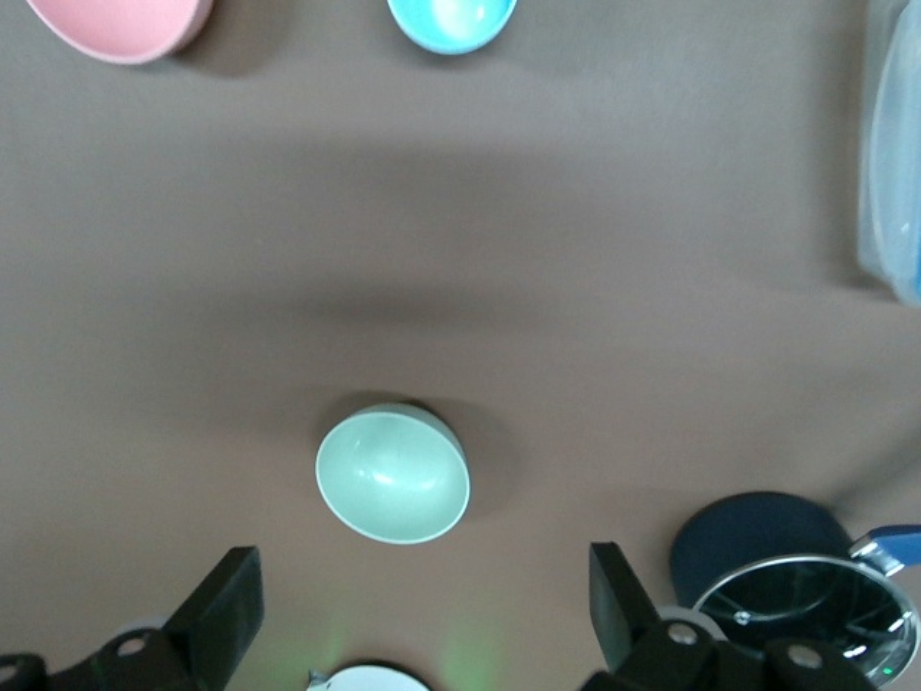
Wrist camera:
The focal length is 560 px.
Question: Is your hand currently to the left of the green bowl at [392, 467]? Format: JSON
Answer: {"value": false}

Question: To be placed on the blue bowl at [449, 28], does the green bowl at [392, 467] have to go down or up in the frame? Format: JSON
Answer: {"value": "up"}

